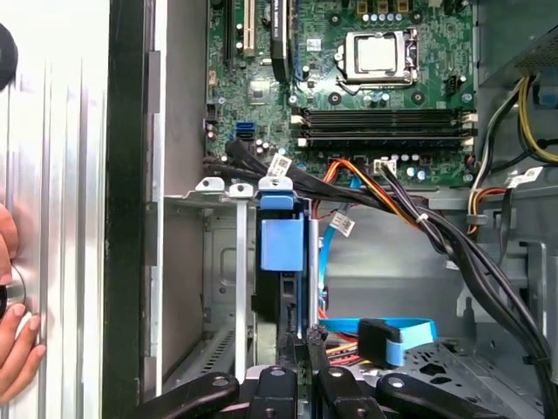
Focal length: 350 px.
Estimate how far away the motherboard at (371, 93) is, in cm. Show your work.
Physical size: about 24.4 cm
Endpoints: (207, 93), (473, 93)
Size in pixels = 473 - 207 = 266 px
Distance = focal length * physical size / size in pixels = 350 * 24.4 / 266 = 32.1 cm
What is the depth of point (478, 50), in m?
0.32
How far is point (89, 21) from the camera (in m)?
0.35
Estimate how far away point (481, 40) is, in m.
0.31
